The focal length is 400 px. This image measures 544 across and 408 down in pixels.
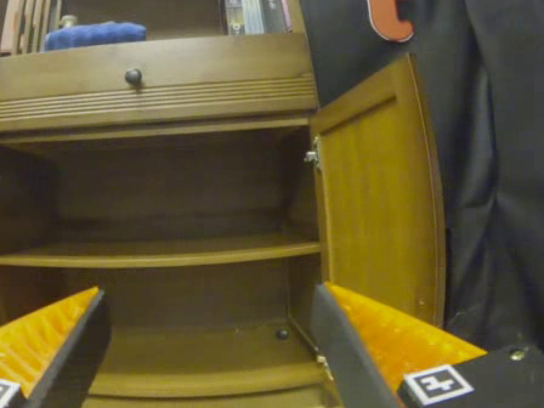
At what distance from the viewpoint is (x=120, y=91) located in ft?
1.796

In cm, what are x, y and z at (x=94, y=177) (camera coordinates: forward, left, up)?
(88.4, 43.4, 6.2)

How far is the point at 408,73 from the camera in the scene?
338 millimetres

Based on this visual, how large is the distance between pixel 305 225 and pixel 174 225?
0.361m

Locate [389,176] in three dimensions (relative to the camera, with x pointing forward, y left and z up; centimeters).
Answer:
(41.2, -12.8, 2.9)

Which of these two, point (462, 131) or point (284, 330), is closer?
point (284, 330)

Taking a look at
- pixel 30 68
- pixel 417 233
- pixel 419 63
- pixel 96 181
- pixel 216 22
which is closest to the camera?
pixel 417 233

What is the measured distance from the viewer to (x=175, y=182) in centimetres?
94.4

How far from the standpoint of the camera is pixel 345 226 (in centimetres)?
55.3

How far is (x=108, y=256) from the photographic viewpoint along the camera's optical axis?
0.605m

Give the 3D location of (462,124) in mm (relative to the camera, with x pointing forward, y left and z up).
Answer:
(1161, -636, 262)

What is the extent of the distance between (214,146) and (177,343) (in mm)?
569

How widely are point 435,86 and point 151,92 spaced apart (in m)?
0.956

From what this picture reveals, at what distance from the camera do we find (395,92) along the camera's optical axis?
366 mm

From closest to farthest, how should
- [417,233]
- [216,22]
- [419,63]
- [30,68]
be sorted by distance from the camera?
[417,233], [30,68], [216,22], [419,63]

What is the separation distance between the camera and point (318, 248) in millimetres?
655

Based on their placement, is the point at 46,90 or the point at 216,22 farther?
the point at 216,22

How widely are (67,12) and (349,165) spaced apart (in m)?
0.951

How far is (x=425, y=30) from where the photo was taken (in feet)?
3.768

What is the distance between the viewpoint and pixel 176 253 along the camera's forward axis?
0.669 meters

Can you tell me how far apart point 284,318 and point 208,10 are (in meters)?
1.013

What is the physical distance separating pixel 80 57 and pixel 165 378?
0.707 meters

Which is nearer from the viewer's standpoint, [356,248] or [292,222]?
[356,248]
